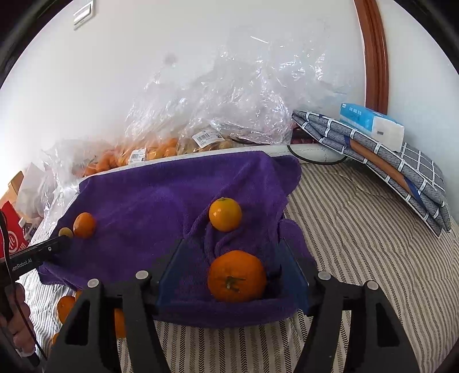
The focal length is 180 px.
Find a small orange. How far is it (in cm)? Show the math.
Location: (225, 213)
Edge pixels: (225, 197), (225, 231)
Apparent size = 231 − 197 = 34 px
Physical size ≈ 3.3 cm
Depth = focal length × physical size ÷ apparent size = 180 × 3.3 ÷ 34 = 17.5 cm
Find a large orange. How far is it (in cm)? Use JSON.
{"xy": [236, 277], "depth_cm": 10.3}
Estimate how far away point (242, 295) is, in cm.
9.9
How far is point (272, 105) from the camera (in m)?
0.247
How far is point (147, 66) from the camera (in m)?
0.297
